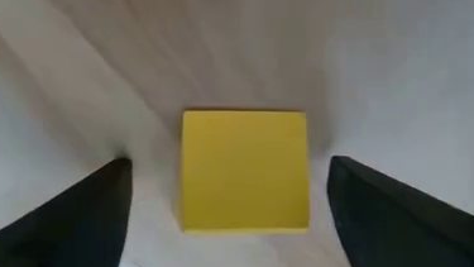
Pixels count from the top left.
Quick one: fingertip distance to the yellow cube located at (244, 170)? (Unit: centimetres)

roughly 1.2 centimetres

